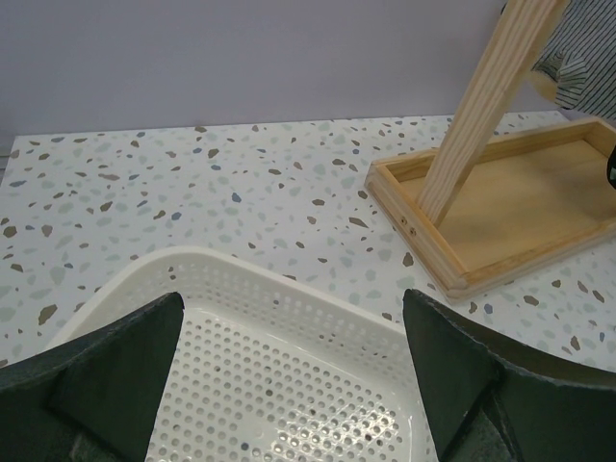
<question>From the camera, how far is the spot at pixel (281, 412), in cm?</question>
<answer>approximately 37.3 centimetres</answer>
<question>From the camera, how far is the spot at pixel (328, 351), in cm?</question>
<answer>approximately 40.6 centimetres</answer>
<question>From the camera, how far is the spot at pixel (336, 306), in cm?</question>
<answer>approximately 36.5 centimetres</answer>
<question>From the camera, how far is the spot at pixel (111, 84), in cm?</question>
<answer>approximately 56.1 centimetres</answer>
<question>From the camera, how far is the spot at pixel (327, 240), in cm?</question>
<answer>approximately 52.9 centimetres</answer>
